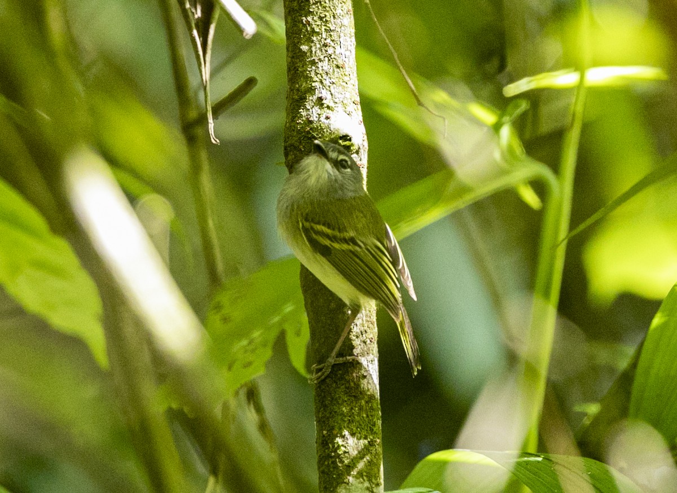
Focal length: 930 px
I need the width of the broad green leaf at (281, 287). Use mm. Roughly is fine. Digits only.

43

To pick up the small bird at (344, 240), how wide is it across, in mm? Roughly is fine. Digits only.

36

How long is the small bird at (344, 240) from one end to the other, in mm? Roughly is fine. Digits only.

94

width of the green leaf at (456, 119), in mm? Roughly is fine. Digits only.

24

